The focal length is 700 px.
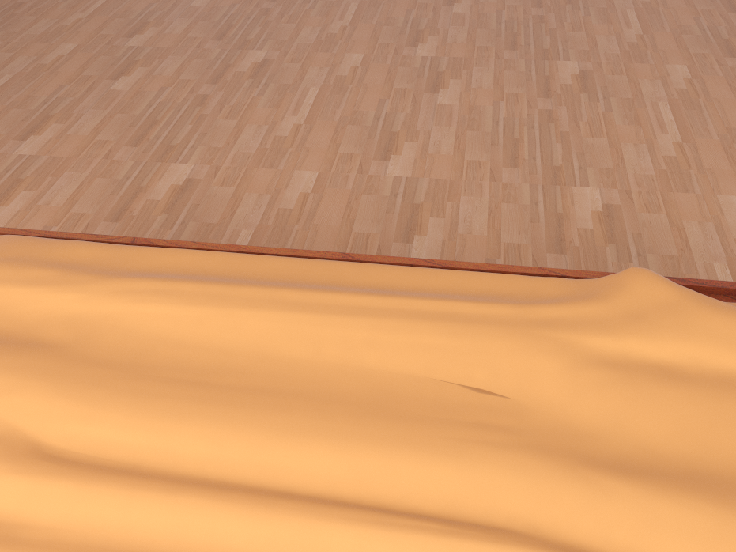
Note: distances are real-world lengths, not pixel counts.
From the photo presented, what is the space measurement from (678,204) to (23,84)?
218cm

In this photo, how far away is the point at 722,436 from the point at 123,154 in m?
1.77

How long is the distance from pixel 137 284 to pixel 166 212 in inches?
30.5

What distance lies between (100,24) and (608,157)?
2126 mm

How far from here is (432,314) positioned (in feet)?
3.43

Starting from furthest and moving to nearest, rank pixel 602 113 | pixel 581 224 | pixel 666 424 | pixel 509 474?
1. pixel 602 113
2. pixel 581 224
3. pixel 666 424
4. pixel 509 474

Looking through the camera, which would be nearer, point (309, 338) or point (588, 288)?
point (309, 338)

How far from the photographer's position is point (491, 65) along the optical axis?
248 centimetres

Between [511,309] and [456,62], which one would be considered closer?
[511,309]

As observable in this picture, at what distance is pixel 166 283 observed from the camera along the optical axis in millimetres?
1112

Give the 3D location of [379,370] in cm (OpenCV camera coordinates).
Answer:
(2, 13, 98)

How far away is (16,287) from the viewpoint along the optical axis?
112 cm

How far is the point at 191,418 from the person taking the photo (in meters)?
0.90

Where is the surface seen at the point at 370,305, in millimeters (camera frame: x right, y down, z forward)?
(4, 45, 1062)

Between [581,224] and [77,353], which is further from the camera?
[581,224]

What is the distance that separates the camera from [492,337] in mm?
1001

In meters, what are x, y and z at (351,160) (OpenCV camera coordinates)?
(-0.05, -0.33, 2.02)

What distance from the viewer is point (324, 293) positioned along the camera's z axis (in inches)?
42.7

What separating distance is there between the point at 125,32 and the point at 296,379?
2341mm

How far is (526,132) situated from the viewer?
2109 mm

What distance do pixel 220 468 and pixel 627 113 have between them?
1.81 meters

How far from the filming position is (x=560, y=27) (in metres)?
2.72

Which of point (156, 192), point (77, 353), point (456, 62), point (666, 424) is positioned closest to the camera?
point (666, 424)
